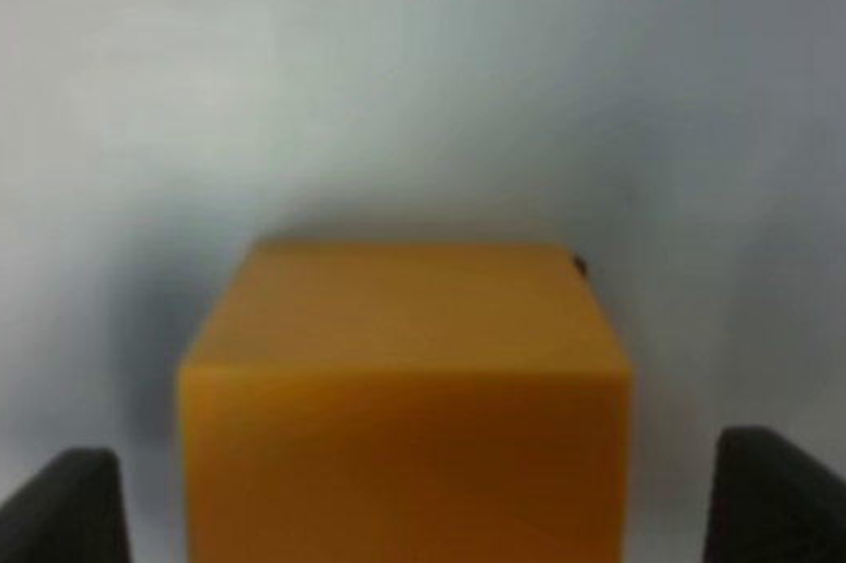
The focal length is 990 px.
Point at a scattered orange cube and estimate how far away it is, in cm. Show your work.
Pixel: (405, 417)
Edges: (182, 434), (627, 434)
Size in pixels = 627 - 182 = 445 px
Physical size: about 3.9 cm
Distance = focal length * physical size / size in pixels = 990 * 3.9 / 445 = 8.7 cm
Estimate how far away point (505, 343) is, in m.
0.091
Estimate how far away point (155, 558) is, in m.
0.139
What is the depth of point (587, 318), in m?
0.098
